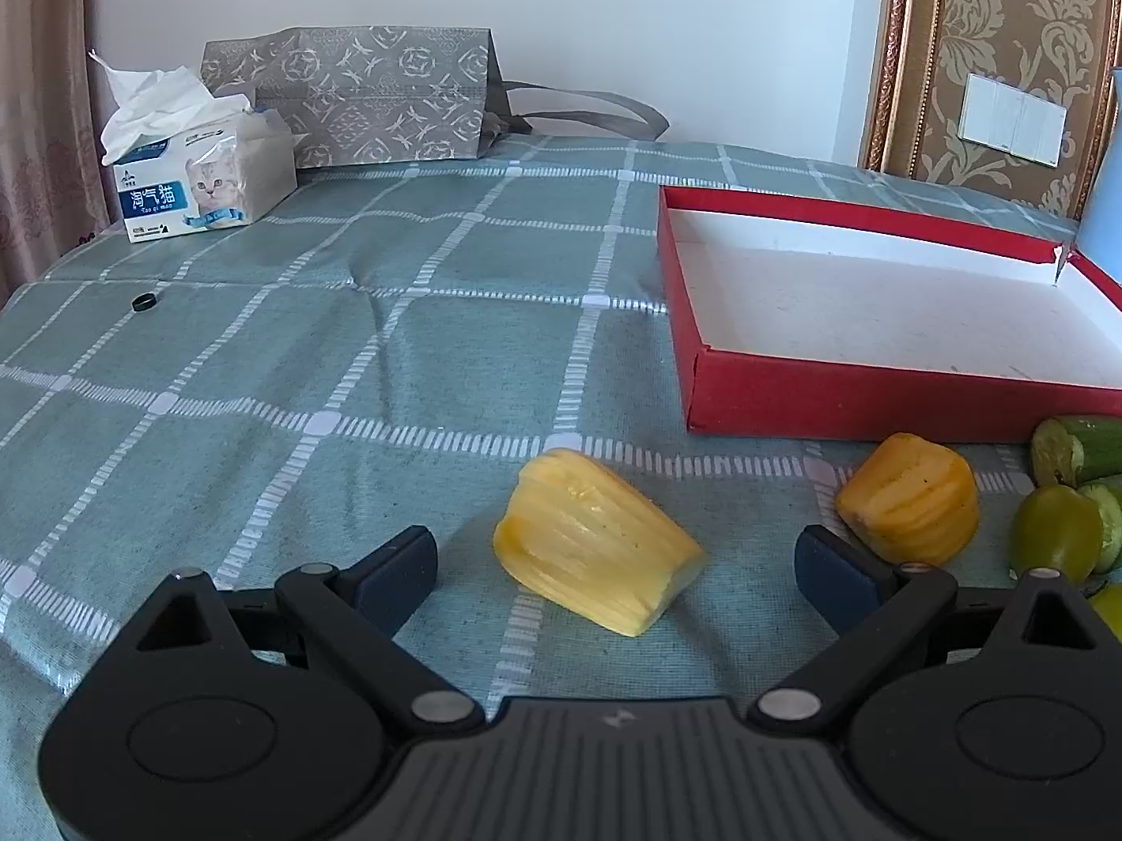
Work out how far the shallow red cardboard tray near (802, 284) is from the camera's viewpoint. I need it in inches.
Maybe 12.1 inches.
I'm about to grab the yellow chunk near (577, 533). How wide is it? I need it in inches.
Looks like 1.8 inches.
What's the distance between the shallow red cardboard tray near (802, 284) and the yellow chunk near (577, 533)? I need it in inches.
About 8.8 inches, straight-line.
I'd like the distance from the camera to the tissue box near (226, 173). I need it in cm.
About 33.3 centimeters from the camera.
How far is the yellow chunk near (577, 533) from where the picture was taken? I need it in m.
0.137 meters, roughly.
